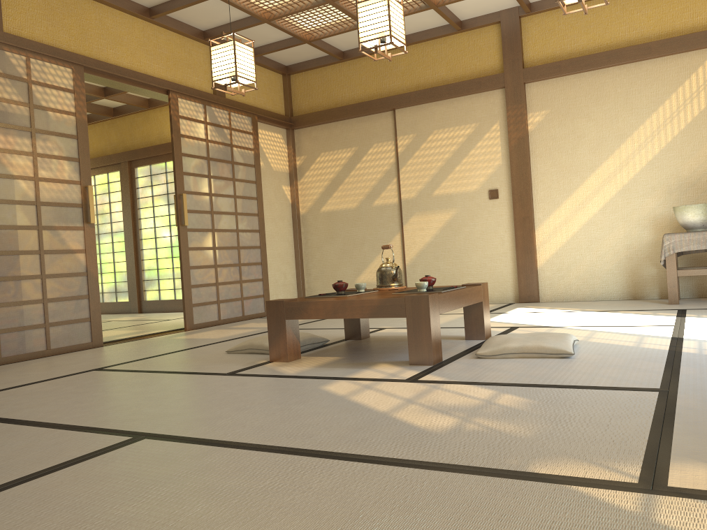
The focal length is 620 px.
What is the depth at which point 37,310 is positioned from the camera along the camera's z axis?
4525mm

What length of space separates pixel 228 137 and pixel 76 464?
5.09 meters

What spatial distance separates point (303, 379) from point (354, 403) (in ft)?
2.00

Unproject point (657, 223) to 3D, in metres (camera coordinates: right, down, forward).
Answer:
(2.83, -0.38, 5.76)

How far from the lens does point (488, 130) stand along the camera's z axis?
650cm

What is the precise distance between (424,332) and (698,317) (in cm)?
230

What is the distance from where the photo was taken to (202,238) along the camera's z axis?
6.09 metres

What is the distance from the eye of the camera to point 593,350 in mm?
3166

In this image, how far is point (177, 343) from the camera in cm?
477

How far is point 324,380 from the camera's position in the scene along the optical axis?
286 centimetres

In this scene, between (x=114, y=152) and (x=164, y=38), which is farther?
(x=114, y=152)

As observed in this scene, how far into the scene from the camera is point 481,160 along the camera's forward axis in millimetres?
6544

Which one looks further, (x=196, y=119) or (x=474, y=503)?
(x=196, y=119)

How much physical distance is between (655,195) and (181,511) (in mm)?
5530

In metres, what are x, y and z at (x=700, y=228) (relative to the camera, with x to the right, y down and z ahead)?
(2.89, -0.30, 5.16)

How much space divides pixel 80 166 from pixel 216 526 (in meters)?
4.26

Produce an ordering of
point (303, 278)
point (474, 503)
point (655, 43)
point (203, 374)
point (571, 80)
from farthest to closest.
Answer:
1. point (303, 278)
2. point (571, 80)
3. point (655, 43)
4. point (203, 374)
5. point (474, 503)

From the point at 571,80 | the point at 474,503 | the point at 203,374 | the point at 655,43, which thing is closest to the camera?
the point at 474,503

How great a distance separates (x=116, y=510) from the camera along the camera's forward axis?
1447mm

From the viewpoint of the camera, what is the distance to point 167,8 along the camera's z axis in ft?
18.3

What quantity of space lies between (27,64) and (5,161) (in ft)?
2.52

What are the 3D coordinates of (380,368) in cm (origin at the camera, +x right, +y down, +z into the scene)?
(13, 52, 309)

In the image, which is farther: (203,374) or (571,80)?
(571,80)
